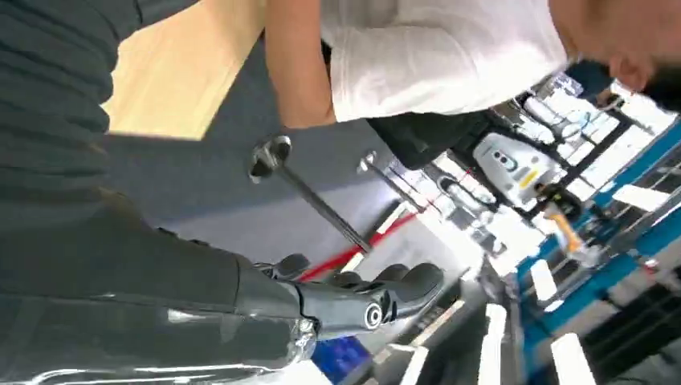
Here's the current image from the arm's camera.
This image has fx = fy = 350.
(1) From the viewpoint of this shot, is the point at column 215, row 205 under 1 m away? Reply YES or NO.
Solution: NO
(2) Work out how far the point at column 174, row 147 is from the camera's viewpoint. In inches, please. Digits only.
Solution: 59.7
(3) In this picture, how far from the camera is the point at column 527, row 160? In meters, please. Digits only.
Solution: 1.526
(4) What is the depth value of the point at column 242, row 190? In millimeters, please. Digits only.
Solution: 2191
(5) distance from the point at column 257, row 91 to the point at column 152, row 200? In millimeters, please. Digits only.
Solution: 717
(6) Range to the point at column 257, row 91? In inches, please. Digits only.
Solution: 65.1
